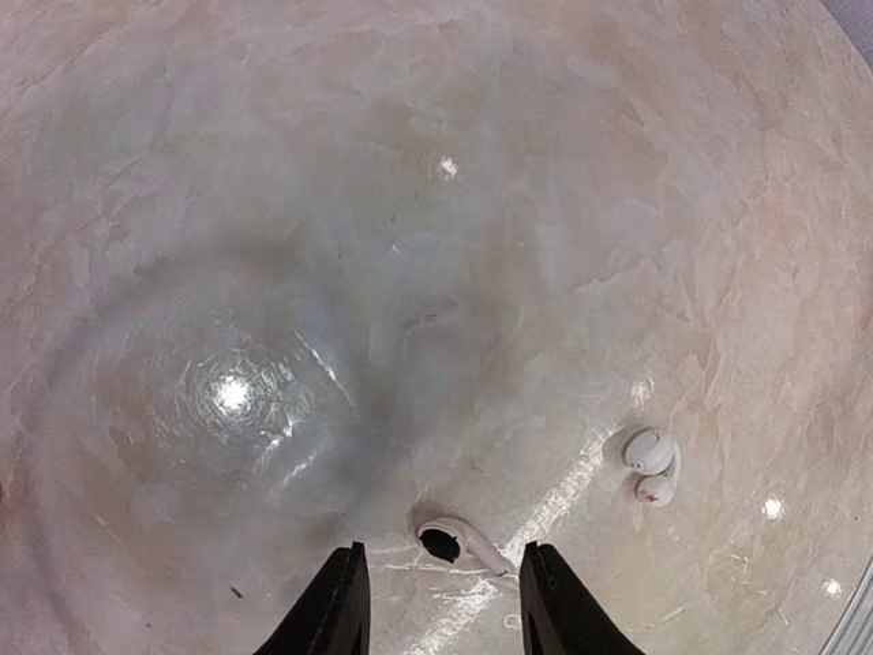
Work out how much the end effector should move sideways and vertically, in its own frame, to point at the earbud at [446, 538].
Right by 2 millimetres, down by 35 millimetres.
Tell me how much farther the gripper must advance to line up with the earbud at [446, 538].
Roughly 36 millimetres.
